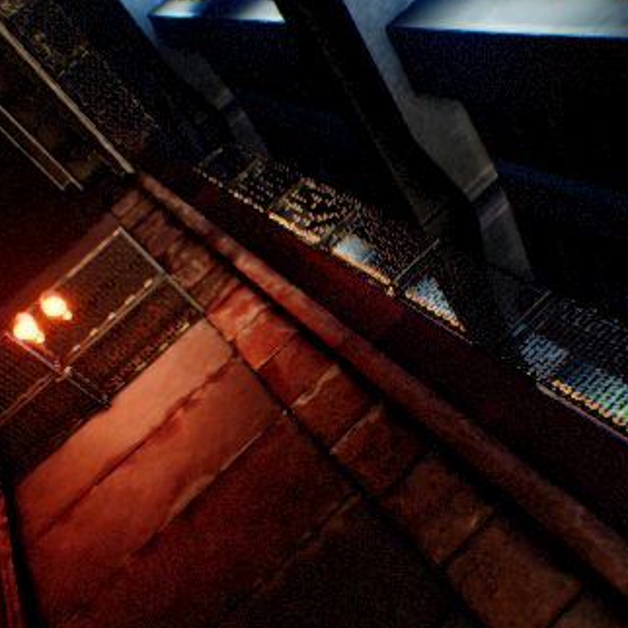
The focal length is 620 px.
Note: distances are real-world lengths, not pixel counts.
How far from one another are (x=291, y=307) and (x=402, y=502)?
4403mm

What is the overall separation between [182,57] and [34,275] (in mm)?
26907

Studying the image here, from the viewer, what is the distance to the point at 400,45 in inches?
729

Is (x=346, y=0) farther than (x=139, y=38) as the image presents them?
No

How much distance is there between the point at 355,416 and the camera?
8085 mm

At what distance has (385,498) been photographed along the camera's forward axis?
6.93m

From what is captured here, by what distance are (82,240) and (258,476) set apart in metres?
12.4

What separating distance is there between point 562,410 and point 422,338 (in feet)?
8.24

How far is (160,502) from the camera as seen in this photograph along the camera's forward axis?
30.1ft

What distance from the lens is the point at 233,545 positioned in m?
7.81

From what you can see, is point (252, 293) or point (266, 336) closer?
point (266, 336)

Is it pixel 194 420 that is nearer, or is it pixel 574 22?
pixel 194 420

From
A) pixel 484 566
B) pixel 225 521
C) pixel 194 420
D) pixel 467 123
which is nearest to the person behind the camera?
pixel 484 566

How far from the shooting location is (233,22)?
28856 mm

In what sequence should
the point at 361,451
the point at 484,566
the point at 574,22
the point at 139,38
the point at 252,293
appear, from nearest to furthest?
1. the point at 484,566
2. the point at 361,451
3. the point at 252,293
4. the point at 574,22
5. the point at 139,38

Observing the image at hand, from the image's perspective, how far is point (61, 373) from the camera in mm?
11086

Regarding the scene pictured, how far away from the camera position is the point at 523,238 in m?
23.6

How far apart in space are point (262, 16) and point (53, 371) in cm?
1995

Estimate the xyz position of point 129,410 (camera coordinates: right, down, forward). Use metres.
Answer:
(-3.17, 1.79, 11.34)

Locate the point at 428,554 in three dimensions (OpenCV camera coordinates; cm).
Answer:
(119, 253, 613)

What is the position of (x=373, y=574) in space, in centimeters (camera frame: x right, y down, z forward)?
(65, 282, 637)

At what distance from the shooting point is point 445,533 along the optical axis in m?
6.18

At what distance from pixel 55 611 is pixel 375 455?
204 inches
